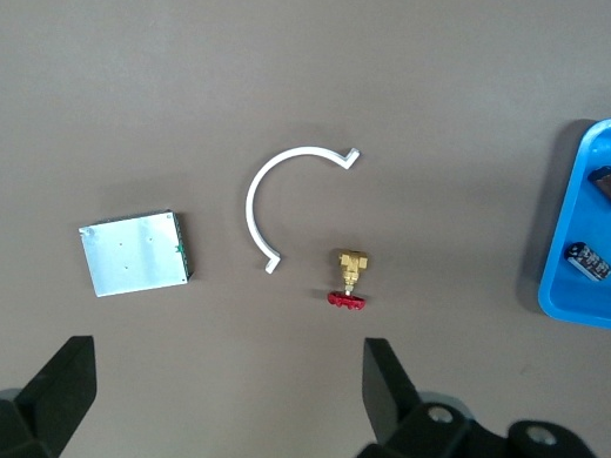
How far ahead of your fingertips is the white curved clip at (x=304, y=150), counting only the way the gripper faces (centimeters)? Approx. 43.6cm.
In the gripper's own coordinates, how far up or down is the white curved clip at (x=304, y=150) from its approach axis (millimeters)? Up by 76mm.
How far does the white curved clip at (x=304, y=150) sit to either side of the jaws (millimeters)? Right by 71mm.
